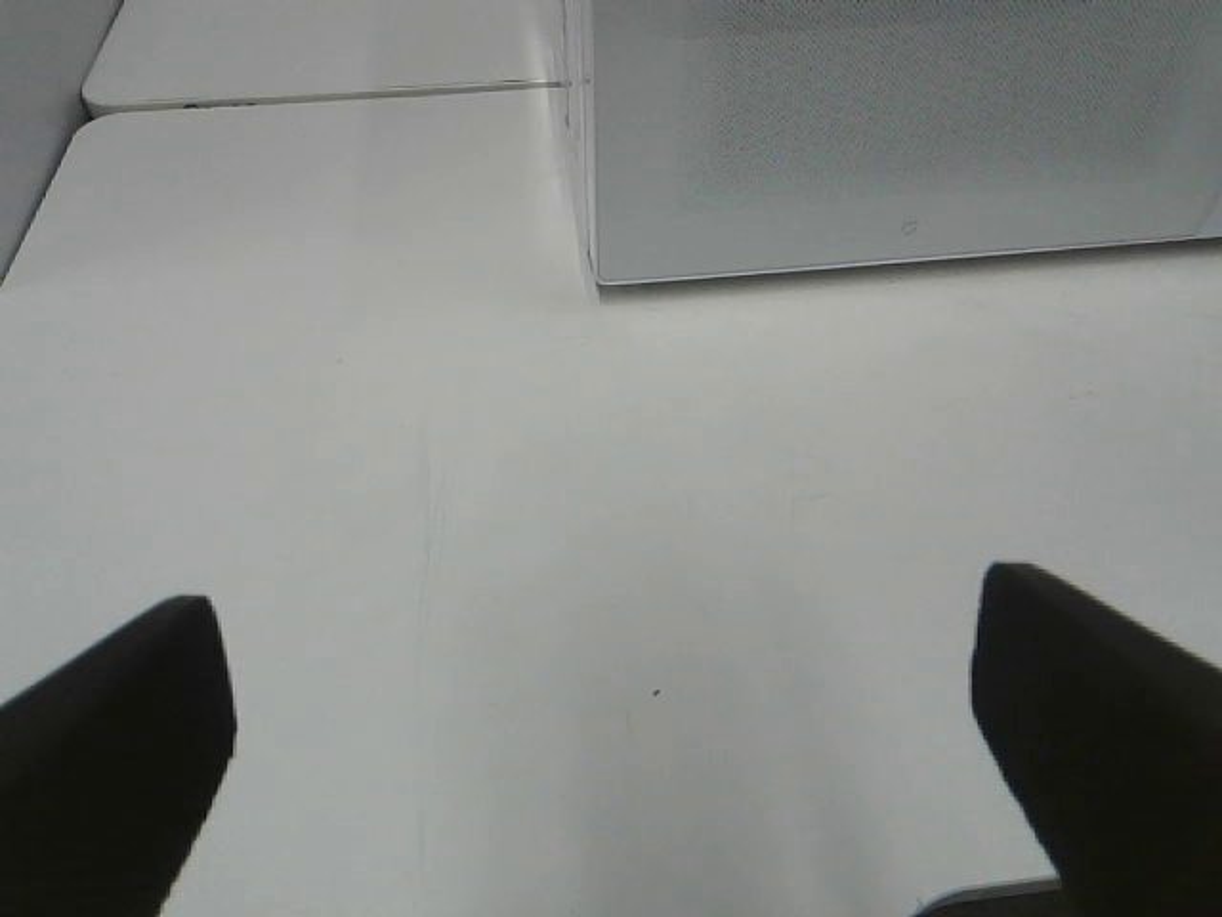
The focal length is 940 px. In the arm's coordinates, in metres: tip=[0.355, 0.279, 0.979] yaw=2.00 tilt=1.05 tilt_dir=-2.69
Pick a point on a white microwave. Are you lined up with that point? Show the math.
White microwave: pixel (753, 134)
Spot straight below the gripper: below the image
Offset right in the image ≈ 0.070 m
Offset up in the image ≈ 0.353 m
Image right, in the arm's axes = (cos(yaw), sin(yaw)) = (cos(2.00), sin(2.00)) = (-0.416, 0.909)
Image up, in the arm's axes = (-sin(yaw), cos(yaw)) = (-0.909, -0.416)
Move = offset right × image right + offset up × image up = 0.070 × (-0.416, 0.909) + 0.353 × (-0.909, -0.416) = (-0.350, -0.083) m
Goal = tip + move = (0.355, 0.279) + (-0.350, -0.083) = (0.005, 0.196) m
Distance to move = √((-0.350)² + (-0.083)²) = 0.360 m
Lined up (within 0.02 m)? 0.360 ≥ 0.02, so no
